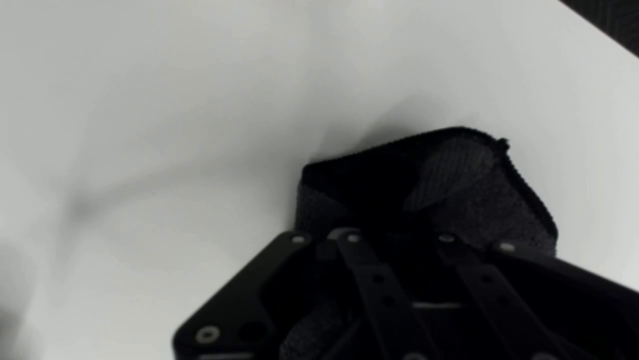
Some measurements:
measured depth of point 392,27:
188 mm
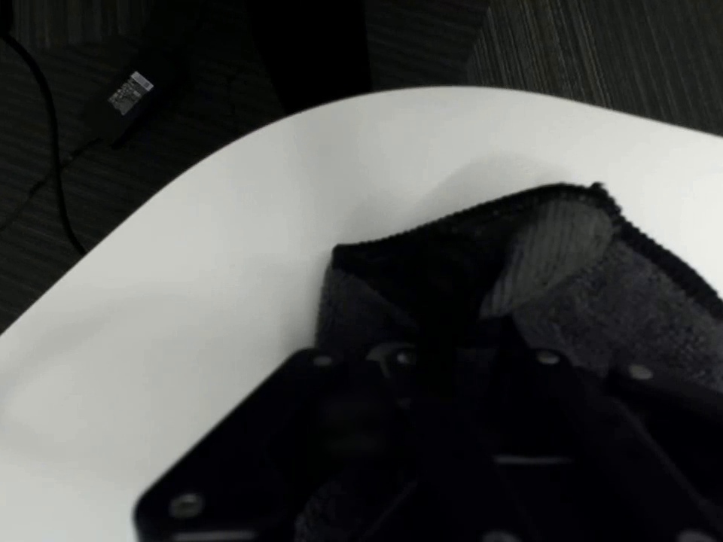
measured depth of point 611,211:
158 mm
